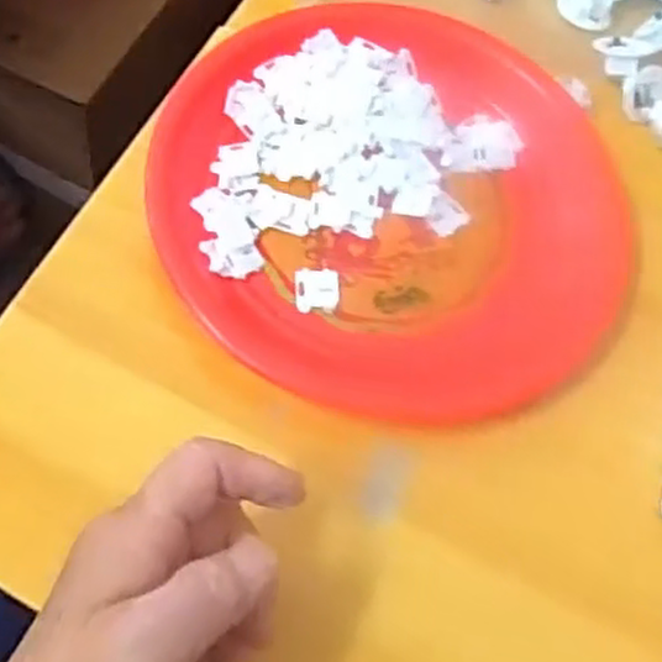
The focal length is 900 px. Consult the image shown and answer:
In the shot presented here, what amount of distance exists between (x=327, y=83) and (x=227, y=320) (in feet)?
0.480

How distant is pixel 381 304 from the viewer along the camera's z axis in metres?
0.435

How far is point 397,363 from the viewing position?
16.78 inches

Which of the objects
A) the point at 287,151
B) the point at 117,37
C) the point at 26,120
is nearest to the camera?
the point at 287,151

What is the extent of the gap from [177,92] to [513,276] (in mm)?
192

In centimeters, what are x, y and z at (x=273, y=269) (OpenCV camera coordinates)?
(-2.8, -3.0, 43.1)

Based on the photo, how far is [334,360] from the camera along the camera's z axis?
0.422 meters

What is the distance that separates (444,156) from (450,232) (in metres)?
0.045

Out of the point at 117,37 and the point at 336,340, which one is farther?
the point at 117,37

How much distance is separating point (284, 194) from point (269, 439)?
12.1 cm

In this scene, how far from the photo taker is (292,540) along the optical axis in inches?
15.40

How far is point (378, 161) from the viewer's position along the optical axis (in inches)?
18.19

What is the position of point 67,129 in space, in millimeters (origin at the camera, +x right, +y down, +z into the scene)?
(-269, -204, 878)

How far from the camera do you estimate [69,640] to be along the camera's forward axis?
0.274m

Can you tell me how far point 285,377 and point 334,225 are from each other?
0.081 meters

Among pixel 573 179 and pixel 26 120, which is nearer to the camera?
pixel 573 179

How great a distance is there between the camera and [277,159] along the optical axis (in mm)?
453

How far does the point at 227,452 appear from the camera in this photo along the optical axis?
321 mm

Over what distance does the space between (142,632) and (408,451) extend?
163mm

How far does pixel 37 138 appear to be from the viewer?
88.2 cm

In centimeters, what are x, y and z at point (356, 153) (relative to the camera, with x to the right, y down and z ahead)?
(1.3, -9.2, 46.0)

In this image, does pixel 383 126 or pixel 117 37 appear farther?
pixel 117 37

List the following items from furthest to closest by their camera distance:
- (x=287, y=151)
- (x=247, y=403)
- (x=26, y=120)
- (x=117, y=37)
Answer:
1. (x=26, y=120)
2. (x=117, y=37)
3. (x=287, y=151)
4. (x=247, y=403)
